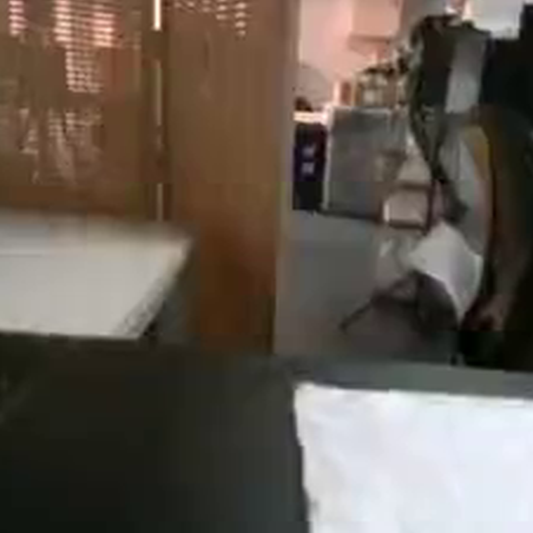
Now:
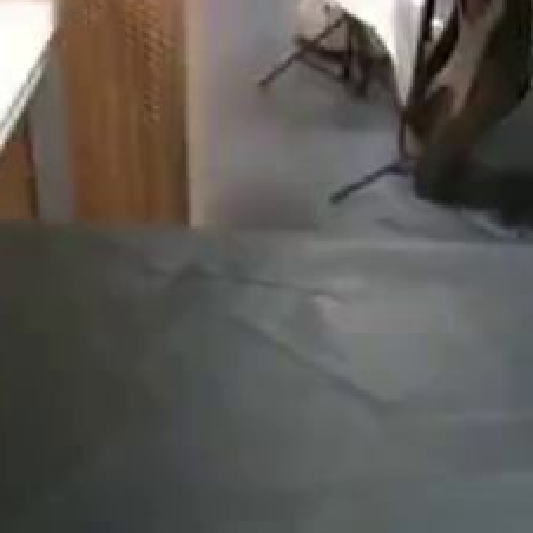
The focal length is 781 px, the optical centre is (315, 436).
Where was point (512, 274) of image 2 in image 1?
[475, 382]
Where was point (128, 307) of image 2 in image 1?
[230, 384]
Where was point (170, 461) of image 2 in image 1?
[250, 444]
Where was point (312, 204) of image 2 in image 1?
hidden
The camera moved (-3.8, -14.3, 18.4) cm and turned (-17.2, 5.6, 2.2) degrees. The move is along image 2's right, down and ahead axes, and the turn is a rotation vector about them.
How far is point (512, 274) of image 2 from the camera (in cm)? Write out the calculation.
Same point in image 1: (475, 382)
Lens distortion: small
Without the rotation = (475, 382) rotated by (17.2, -5.6, -2.2) degrees = (398, 131)
Parallax in y = 131 - 274 = -143 px
Pixels from centre = 131 - 436 = -305 px
Depth = (focal length · move down - pixels from centre · move ahead) / parallax = (781 · (-14.3) - (-305) · 18.4) / (-143) = (-11168.3 - (-5612)) / (-143) = -5556.3 / (-143) = 38.9 cm
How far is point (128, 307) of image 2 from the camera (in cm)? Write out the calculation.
Same point in image 1: (230, 384)
Lens distortion: small
Without the rotation = (230, 384) rotated by (17.2, -5.6, -2.2) degrees = (136, 138)
Parallax in y = 138 - 307 = -169 px
Pixels from centre = 138 - 436 = -298 px
Depth = (focal length · move down - pixels from centre · move ahead) / parallax = (781 · (-14.3) - (-298) · 18.4) / (-169) = (-11168.3 - (-5483.2)) / (-169) = -5685.1 / (-169) = 33.6 cm
